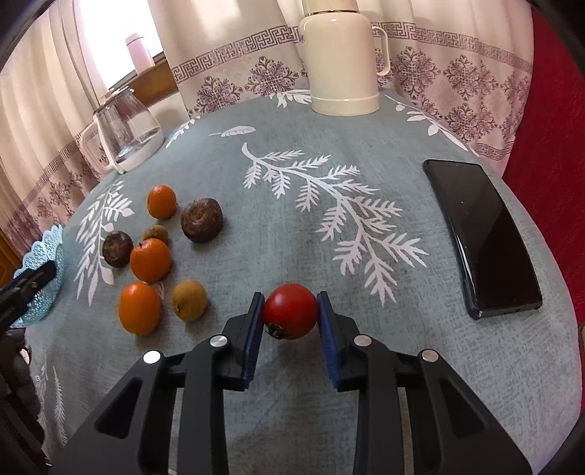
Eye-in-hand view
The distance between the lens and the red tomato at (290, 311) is 4.0 inches.
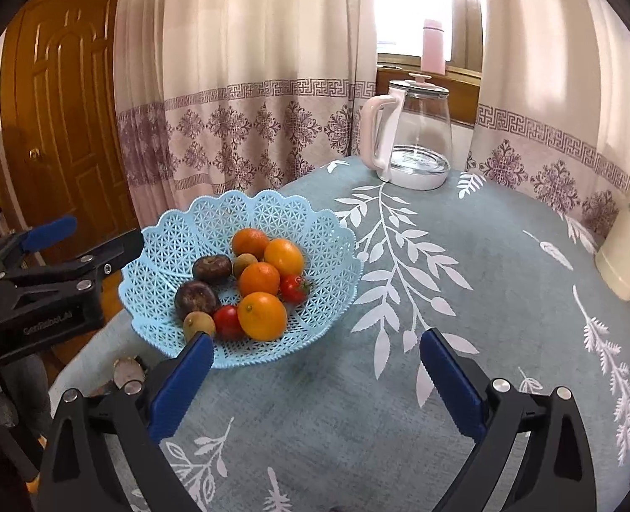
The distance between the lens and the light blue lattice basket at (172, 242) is 9.8 inches.
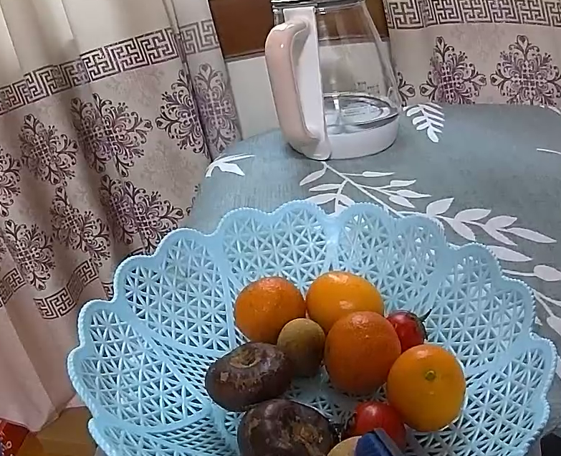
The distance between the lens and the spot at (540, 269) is 11.1 inches.
